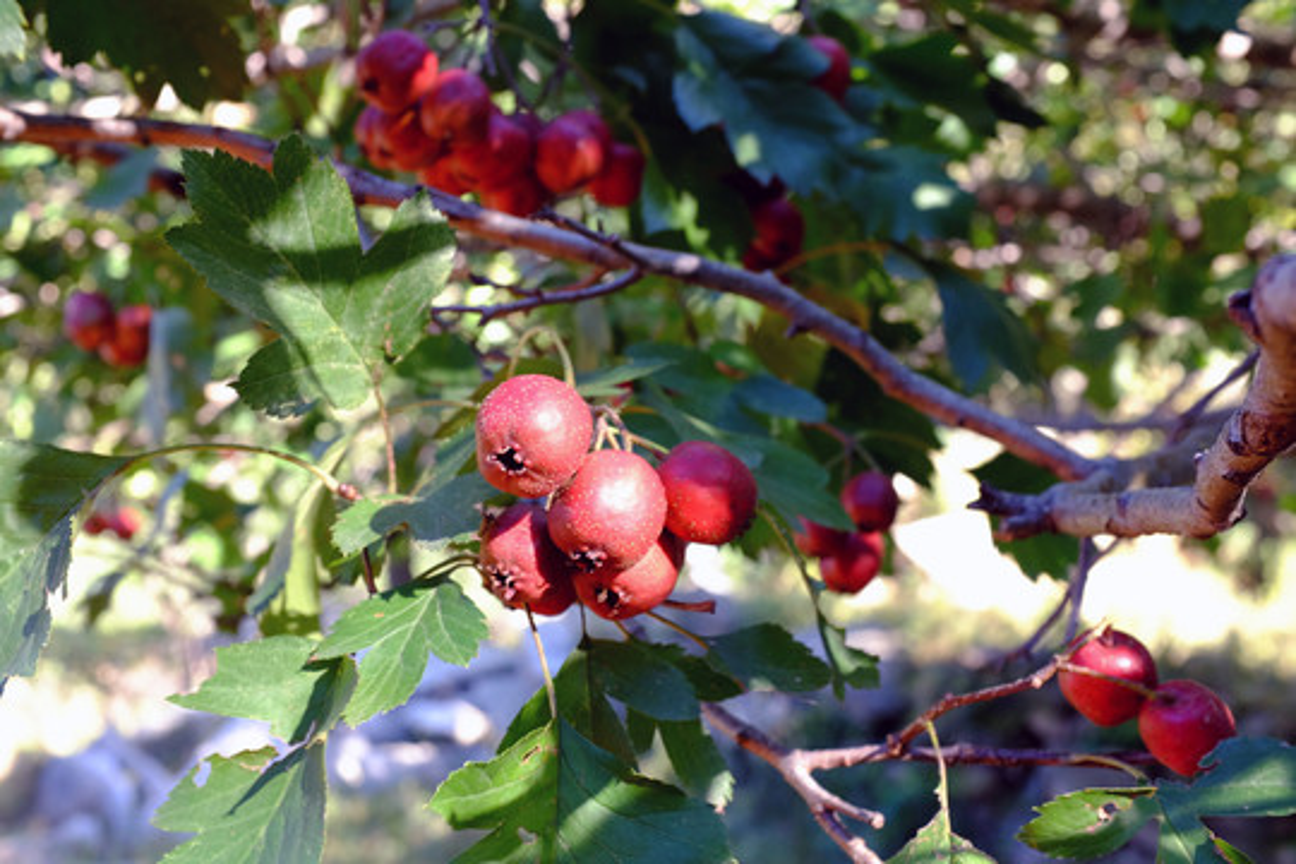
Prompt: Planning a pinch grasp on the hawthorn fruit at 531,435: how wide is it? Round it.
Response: ~2 centimetres

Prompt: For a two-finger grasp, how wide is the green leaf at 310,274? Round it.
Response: ~5 centimetres

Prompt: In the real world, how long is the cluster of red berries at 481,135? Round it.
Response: ~7 centimetres

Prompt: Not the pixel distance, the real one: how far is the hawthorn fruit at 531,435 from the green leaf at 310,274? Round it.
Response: ~5 centimetres

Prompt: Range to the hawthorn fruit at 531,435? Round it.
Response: ~21 centimetres

